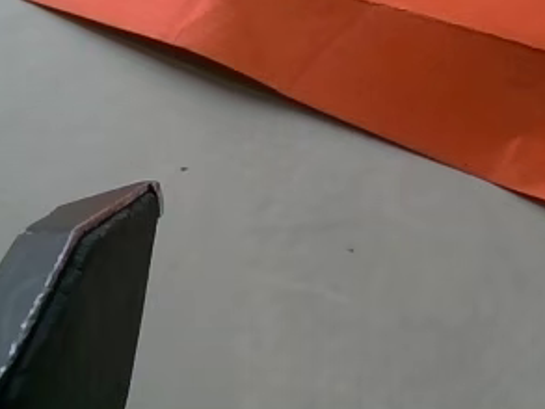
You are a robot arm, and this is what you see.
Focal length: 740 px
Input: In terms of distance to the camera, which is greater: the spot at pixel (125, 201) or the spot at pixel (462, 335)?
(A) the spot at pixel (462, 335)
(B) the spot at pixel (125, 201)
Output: (A)
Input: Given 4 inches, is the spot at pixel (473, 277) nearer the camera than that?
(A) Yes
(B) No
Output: (B)
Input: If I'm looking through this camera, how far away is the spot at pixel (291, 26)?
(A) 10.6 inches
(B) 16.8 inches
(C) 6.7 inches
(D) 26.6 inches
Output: (C)
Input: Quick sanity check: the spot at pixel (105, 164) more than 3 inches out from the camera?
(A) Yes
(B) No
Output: (A)
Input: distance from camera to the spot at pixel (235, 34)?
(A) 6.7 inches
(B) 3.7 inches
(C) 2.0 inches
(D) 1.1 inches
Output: (A)
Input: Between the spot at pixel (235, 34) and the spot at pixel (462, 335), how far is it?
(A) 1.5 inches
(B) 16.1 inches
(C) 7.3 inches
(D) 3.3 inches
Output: (D)
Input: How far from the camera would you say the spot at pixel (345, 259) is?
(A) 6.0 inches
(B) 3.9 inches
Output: (A)
